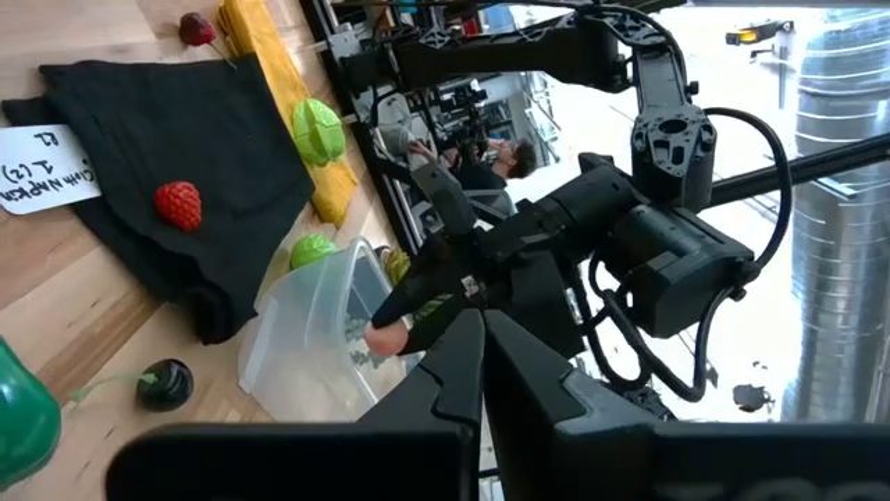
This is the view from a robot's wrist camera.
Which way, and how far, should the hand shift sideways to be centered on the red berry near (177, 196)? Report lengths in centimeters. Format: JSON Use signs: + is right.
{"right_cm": -16.6}
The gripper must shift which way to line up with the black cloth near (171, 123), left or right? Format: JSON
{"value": "left"}
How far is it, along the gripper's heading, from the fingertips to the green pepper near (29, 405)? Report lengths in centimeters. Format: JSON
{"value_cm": 1.6}
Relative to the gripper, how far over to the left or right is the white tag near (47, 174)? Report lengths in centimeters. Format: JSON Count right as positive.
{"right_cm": -19.0}
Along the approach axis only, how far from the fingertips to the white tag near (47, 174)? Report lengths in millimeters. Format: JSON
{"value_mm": 103}
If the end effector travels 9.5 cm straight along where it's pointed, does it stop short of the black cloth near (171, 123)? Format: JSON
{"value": true}
